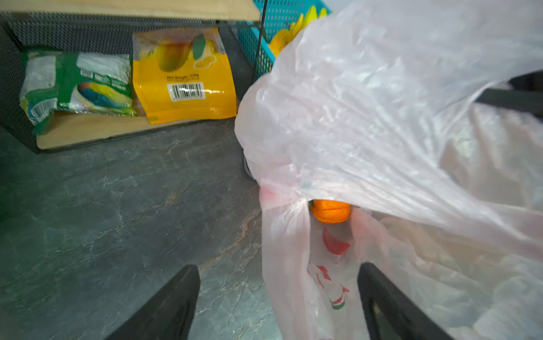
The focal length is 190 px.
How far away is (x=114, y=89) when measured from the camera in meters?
0.27

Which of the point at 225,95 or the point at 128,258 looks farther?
the point at 225,95

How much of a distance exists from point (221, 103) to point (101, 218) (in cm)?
21.2

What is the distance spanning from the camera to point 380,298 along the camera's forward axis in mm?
68

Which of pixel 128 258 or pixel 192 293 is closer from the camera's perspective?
pixel 192 293

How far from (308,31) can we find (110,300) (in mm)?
305

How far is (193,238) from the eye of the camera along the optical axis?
0.26 meters

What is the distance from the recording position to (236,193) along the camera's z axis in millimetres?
307

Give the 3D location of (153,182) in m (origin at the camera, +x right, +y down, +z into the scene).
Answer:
(-0.178, 0.021, 0.278)

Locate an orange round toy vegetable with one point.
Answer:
[331,211]

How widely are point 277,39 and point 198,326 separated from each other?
0.52m

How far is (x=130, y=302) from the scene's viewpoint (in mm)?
215

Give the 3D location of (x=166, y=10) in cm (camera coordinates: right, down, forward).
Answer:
(-11.1, -15.0, 19.4)

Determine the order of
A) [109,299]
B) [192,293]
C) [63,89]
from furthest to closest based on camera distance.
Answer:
[63,89] > [109,299] > [192,293]

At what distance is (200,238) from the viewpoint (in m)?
0.26

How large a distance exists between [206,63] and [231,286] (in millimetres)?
296

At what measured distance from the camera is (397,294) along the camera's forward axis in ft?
0.21

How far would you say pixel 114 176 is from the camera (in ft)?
0.88
